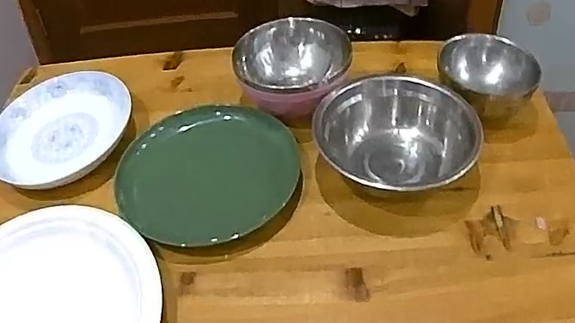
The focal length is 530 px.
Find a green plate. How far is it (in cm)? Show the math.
Position in the image: (208, 174)
Edge pixels: (114, 191), (301, 162)
Span in pixels = √((301 - 114)² + (191 - 162)²) = 189 px
Actual span ≈ 17.7 cm
Distance from the camera = focal length · actual span / span in pixels = 530 · 17.7 / 189 = 49.6 cm
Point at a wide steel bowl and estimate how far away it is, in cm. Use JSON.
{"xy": [397, 130], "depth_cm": 51.2}
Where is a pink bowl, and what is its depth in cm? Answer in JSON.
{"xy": [290, 59], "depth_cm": 54.5}
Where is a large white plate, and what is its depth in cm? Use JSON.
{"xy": [45, 312], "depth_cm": 38.5}
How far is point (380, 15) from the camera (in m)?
1.175
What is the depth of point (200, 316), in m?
0.393
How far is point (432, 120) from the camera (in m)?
0.503
